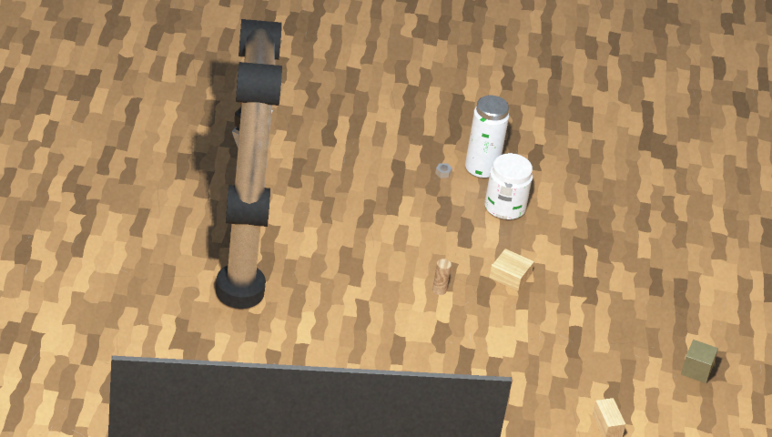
Using depth, how far is the block near (608, 418) from point (113, 316) in feet?
2.7

Say the depth of point (493, 135). [feet]
13.6

Estimate depth: the block near (608, 418). [feet]
12.3

